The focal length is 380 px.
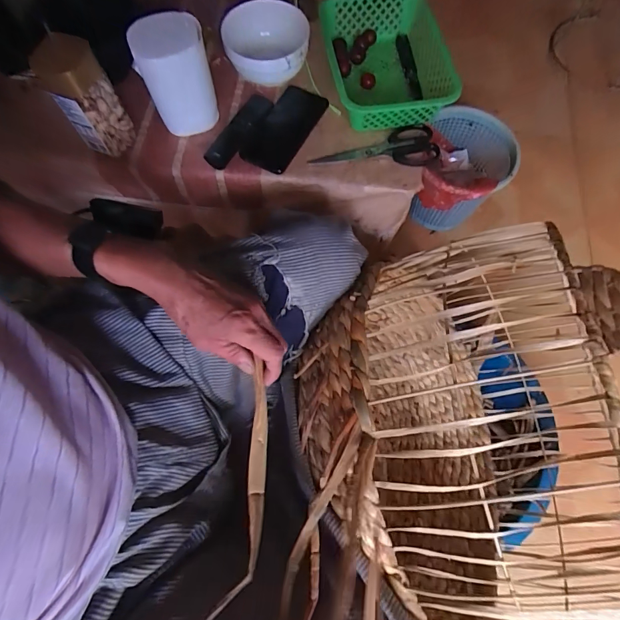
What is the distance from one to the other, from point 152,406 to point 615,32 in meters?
1.649

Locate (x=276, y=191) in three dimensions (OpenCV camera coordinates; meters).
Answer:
(-0.053, -0.188, 0.610)

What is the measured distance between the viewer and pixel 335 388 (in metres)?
0.429

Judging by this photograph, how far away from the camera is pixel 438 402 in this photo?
0.832 metres

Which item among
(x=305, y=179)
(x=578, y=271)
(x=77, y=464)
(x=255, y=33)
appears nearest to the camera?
(x=77, y=464)

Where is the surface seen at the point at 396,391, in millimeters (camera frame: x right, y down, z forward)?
(192, 180, 839)

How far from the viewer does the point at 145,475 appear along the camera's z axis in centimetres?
36.8

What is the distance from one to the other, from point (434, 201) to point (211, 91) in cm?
52.0

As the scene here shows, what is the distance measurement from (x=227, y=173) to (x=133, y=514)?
46.0 centimetres

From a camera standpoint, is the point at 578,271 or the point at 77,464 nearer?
the point at 77,464

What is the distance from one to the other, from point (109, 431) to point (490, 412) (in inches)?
28.33

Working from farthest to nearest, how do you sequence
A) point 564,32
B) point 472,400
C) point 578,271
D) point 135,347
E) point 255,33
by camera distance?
point 564,32 > point 472,400 > point 255,33 > point 135,347 > point 578,271

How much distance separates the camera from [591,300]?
340 millimetres

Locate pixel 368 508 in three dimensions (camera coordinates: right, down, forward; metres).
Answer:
(0.058, 0.198, 0.377)

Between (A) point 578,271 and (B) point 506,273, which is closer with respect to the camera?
(A) point 578,271

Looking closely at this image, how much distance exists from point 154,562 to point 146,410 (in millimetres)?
140

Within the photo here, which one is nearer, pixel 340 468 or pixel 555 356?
pixel 340 468

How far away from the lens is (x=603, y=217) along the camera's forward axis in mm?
1058

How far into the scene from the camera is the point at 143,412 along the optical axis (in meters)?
0.396

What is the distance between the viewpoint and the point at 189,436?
0.432 metres

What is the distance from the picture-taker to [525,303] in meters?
0.703

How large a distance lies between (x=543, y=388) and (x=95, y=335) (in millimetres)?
777

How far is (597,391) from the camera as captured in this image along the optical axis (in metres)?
0.701
